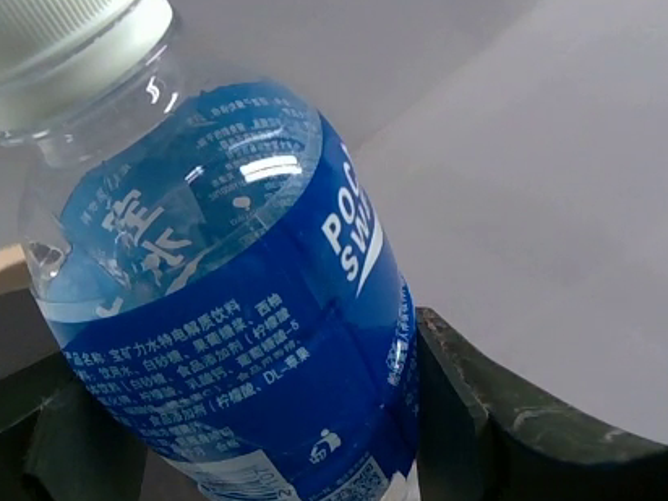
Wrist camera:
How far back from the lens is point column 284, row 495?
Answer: 10.8 cm
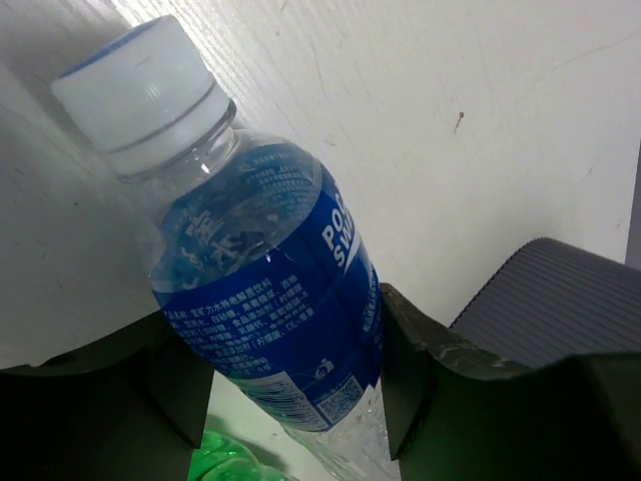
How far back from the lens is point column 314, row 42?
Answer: 13.7 cm
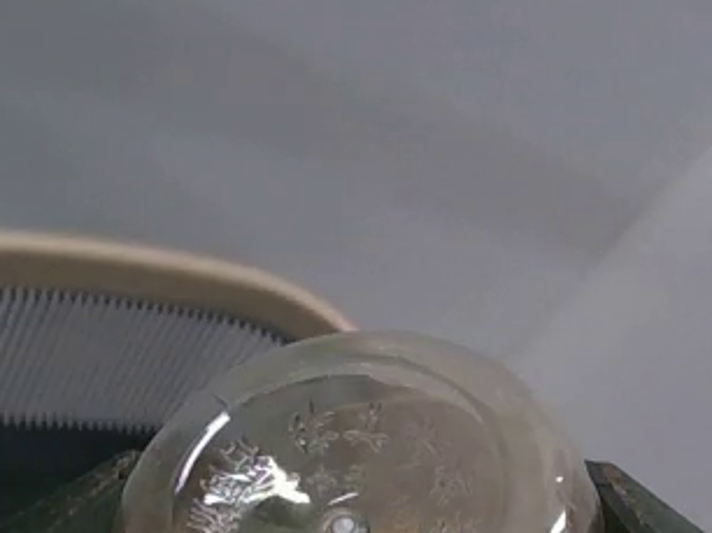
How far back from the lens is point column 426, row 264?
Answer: 66.9 cm
